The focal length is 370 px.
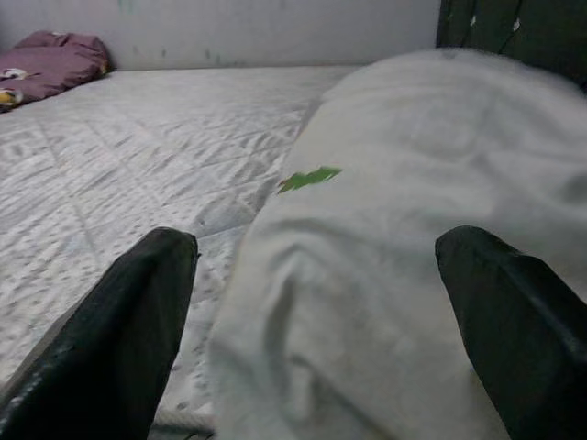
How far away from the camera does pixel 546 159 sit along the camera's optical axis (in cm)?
19.3

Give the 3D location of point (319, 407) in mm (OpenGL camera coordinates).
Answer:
(14, -103, -202)

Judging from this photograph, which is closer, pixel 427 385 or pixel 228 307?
pixel 427 385

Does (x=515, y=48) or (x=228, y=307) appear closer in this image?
(x=228, y=307)

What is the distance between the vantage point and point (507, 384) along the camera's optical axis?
0.073 meters

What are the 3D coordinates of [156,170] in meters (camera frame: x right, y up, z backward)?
(-0.222, 0.075, -0.607)

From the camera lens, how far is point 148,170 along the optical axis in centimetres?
60.9

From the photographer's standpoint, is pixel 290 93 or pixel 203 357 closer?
pixel 203 357

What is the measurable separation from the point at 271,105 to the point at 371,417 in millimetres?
805

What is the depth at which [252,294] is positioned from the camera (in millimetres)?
225

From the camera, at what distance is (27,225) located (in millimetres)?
473

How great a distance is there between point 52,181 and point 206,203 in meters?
0.285

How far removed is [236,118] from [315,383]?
0.703 metres

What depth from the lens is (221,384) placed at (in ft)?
0.758

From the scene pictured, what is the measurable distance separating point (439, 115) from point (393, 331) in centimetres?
15.7

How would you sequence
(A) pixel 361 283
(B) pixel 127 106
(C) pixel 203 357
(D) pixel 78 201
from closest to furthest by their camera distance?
(A) pixel 361 283 → (C) pixel 203 357 → (D) pixel 78 201 → (B) pixel 127 106

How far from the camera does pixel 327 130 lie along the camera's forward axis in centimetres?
33.2

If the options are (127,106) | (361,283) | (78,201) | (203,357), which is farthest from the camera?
(127,106)

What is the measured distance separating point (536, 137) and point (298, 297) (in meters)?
0.166

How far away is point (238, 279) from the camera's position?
0.781 feet

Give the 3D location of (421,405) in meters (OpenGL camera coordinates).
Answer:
(0.061, -0.090, -0.177)

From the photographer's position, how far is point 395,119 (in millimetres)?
278

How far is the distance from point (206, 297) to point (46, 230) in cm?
25.6
